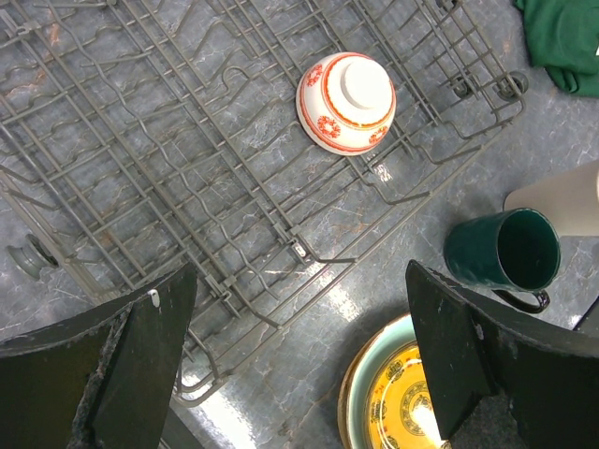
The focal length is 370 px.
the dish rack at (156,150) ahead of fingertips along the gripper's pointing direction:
199 mm.
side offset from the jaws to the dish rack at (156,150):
Left: 140 mm.
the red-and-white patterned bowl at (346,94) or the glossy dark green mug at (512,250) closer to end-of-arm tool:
The red-and-white patterned bowl.
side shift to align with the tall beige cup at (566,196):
Right: 286 mm.
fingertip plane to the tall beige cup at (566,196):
193 mm.
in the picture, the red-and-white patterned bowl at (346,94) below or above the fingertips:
Above.
